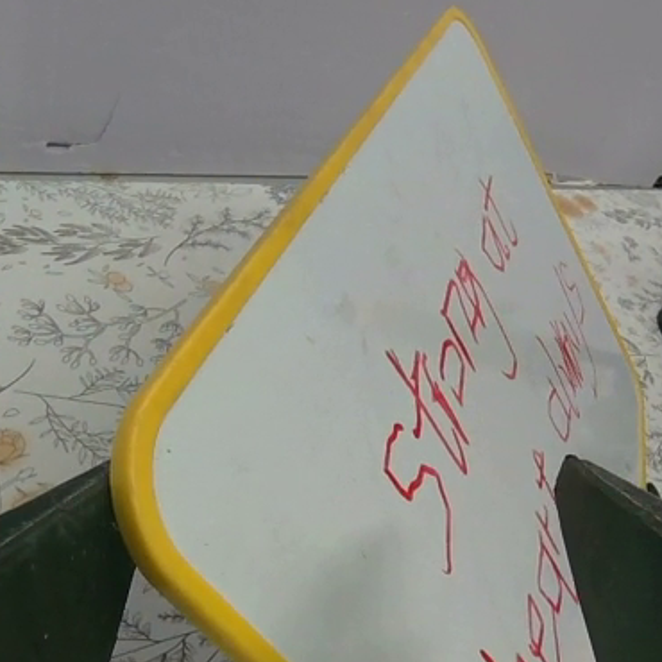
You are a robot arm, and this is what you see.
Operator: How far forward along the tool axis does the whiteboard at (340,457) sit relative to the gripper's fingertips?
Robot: 18 millimeters
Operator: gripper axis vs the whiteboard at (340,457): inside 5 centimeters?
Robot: Yep
